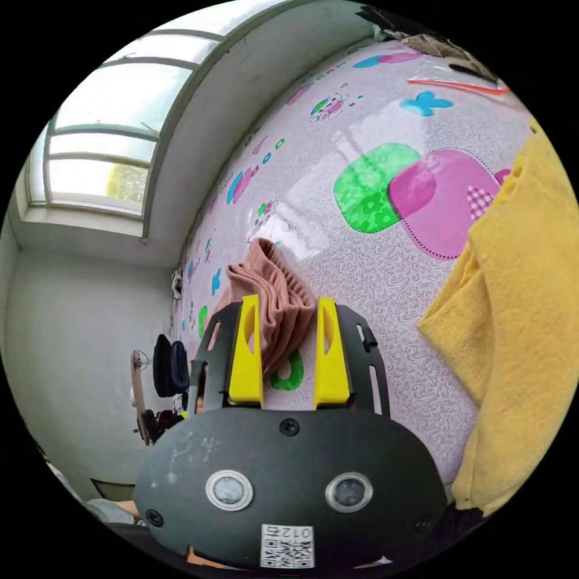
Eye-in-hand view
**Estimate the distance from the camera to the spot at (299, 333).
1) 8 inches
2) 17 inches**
1

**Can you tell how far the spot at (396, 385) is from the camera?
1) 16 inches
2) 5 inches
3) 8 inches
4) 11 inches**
2

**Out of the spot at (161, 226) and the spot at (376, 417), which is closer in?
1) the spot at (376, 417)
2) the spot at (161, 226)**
1

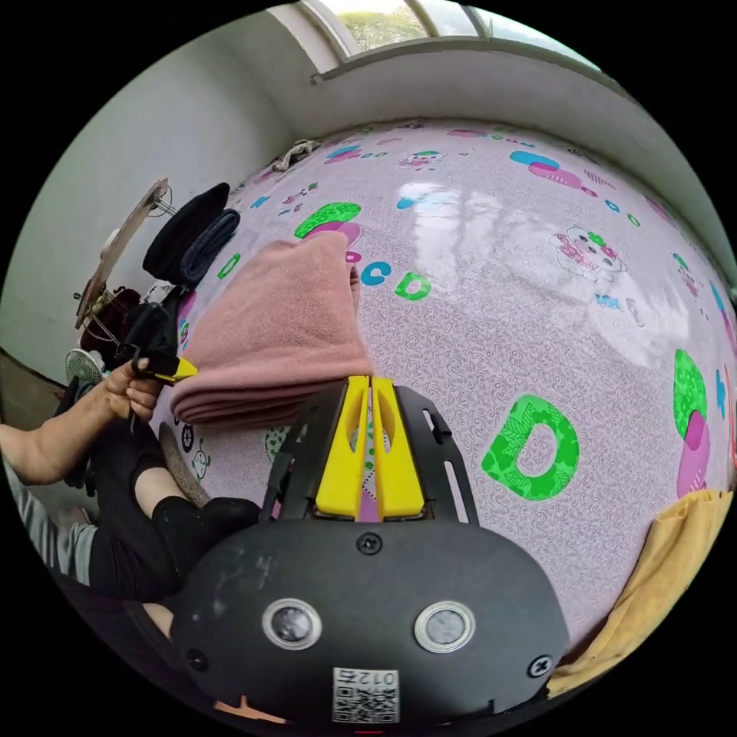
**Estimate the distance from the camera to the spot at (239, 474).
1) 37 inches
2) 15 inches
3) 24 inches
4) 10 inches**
4

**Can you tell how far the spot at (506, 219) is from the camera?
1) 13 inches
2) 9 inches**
2

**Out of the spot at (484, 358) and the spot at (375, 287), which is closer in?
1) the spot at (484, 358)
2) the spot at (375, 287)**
1

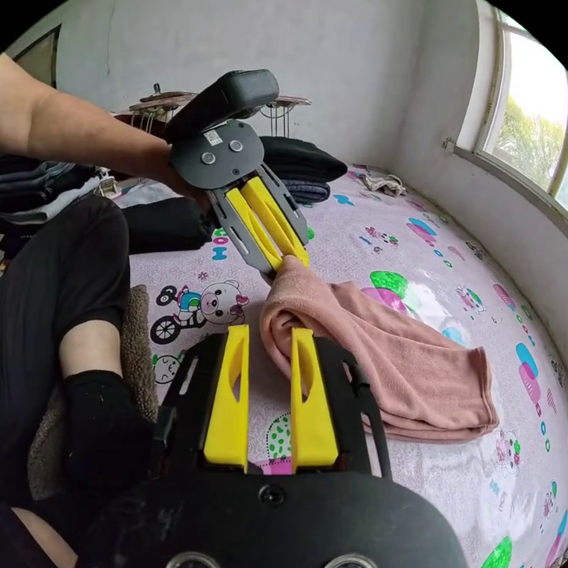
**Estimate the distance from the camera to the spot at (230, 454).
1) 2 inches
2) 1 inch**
1

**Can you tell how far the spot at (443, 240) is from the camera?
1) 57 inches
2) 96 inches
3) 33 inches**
3

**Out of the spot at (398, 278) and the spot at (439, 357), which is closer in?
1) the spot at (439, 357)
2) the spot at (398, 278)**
1

